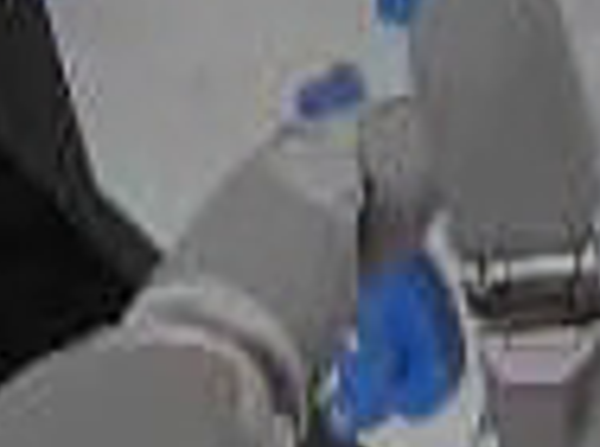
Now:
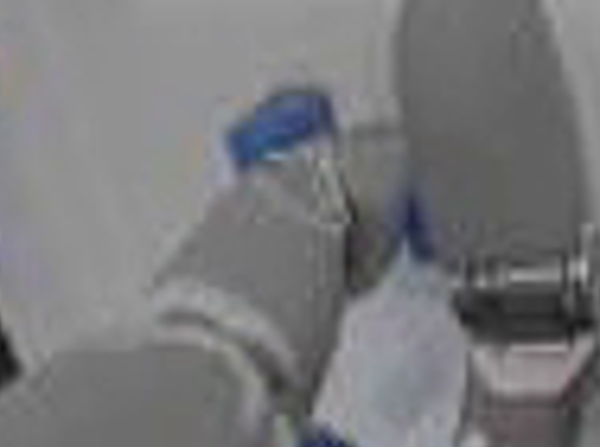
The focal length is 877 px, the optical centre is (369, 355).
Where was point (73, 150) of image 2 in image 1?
out of view
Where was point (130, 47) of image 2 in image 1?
out of view
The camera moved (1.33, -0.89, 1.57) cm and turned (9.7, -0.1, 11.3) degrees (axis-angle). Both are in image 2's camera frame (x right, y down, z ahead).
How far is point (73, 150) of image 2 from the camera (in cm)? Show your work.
Same point in image 1: out of view, so can't triangulate
Depth by eye ≈ 23.8 cm
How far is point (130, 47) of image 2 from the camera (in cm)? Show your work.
Same point in image 1: out of view, so can't triangulate
Depth by eye ≈ 19.5 cm
